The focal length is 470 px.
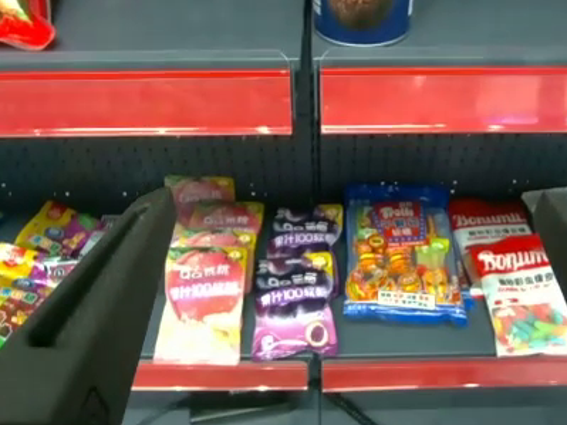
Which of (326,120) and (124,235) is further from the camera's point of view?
(326,120)

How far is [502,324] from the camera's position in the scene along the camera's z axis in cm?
58.7

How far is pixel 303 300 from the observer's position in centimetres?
62.7

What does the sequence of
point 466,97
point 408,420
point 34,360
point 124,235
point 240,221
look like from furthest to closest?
point 408,420 → point 240,221 → point 466,97 → point 124,235 → point 34,360

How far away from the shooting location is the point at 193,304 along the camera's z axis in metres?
0.625

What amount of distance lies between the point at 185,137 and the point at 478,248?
45.7 centimetres

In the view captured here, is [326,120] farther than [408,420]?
No

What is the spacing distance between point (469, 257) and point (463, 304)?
6.8 centimetres

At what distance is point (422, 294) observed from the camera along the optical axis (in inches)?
23.73

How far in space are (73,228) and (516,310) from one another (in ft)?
2.212

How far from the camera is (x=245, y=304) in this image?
0.642 meters

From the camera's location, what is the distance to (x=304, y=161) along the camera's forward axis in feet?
2.386

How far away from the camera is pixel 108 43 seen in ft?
1.064

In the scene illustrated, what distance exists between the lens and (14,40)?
1.051 feet

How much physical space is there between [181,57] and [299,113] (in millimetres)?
80

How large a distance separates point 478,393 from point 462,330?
418 millimetres

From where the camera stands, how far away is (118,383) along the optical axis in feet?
0.304

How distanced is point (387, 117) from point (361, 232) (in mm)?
396

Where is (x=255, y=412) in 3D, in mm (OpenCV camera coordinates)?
(-56, 391, 904)

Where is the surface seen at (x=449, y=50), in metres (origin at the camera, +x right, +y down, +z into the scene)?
(0.104, -0.101, 0.289)

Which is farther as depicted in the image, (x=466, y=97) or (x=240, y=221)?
(x=240, y=221)

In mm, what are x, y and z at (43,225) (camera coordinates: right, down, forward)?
(-380, 22, 775)

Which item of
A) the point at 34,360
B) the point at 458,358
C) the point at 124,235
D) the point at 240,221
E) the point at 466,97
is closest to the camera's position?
the point at 34,360
